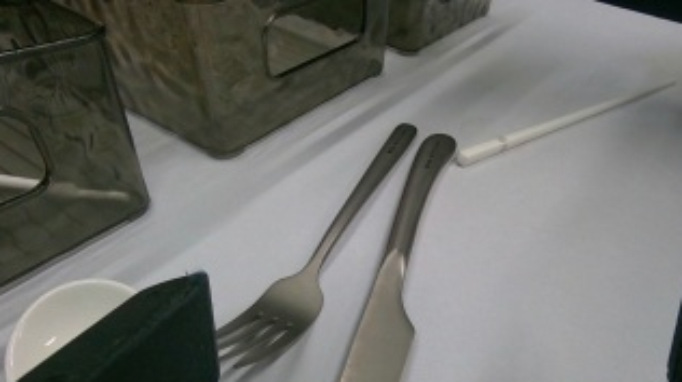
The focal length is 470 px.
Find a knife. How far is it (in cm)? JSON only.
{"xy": [380, 346], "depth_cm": 17.3}
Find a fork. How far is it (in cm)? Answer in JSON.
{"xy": [266, 329], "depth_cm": 17.2}
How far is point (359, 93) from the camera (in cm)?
30.3
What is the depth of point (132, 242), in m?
0.195
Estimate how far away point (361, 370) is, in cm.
16.5
